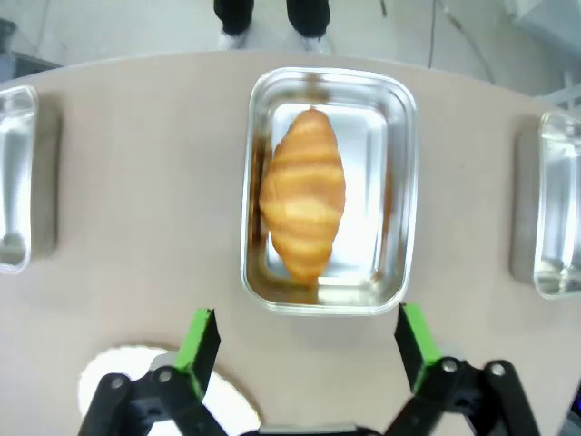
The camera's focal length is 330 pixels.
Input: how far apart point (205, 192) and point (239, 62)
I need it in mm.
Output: 126
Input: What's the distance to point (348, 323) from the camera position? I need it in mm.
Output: 300
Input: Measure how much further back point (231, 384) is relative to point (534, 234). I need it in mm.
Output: 55
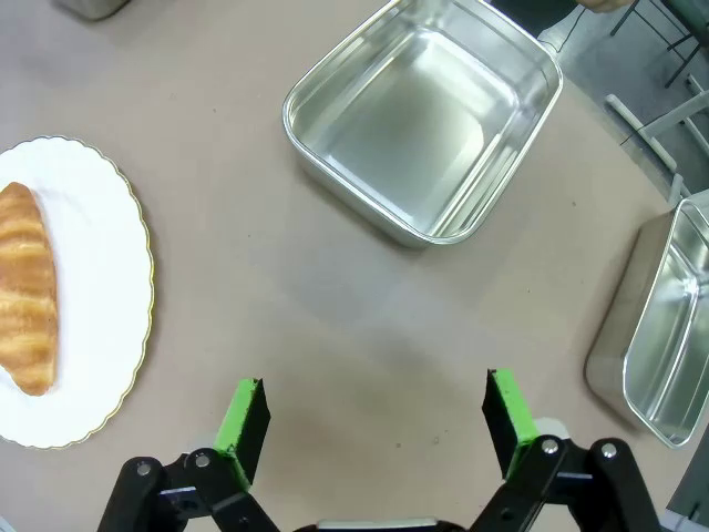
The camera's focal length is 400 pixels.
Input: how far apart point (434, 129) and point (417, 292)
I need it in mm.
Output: 120
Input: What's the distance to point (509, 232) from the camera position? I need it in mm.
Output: 274
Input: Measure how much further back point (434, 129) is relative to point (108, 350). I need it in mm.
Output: 60
